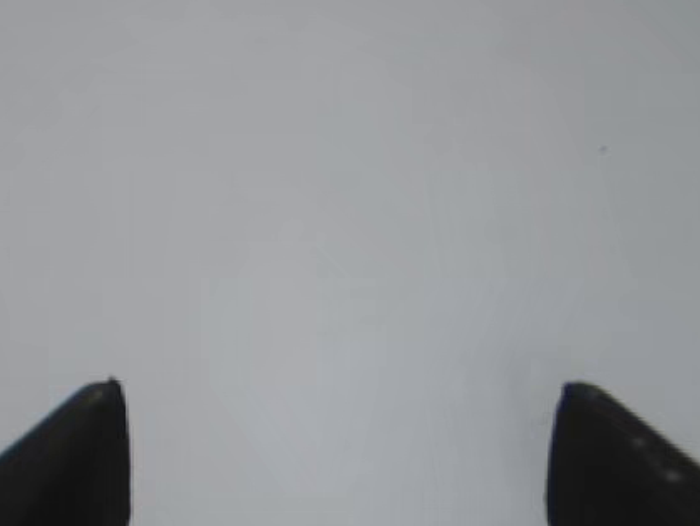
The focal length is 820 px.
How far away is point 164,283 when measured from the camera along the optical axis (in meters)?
0.341

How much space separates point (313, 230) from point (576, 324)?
4.40 inches

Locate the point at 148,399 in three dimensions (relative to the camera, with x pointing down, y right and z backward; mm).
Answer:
(53, -79, -322)

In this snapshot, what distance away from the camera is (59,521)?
9.4cm

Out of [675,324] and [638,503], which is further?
[675,324]

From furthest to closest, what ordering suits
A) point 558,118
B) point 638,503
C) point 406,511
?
point 558,118, point 406,511, point 638,503

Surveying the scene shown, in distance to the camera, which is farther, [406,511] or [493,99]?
[493,99]

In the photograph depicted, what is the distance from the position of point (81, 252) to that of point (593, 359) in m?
0.213

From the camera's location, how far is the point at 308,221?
13.75 inches

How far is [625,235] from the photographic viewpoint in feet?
1.113

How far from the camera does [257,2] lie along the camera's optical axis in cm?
39.8

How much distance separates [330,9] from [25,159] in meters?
0.160

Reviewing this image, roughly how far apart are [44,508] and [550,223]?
11.08 inches

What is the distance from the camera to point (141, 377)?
1.067 ft

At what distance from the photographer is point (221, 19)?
0.395m

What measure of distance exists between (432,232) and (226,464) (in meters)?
0.124

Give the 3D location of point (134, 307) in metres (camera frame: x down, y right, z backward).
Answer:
(0.018, -0.089, -0.337)

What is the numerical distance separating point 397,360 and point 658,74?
17.5 cm

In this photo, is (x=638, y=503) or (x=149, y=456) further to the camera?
(x=149, y=456)

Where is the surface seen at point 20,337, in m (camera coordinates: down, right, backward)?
(0.030, -0.134, -0.334)

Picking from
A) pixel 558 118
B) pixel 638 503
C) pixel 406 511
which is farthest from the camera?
pixel 558 118

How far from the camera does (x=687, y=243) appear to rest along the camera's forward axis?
0.336m

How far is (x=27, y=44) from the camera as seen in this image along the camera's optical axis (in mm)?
395
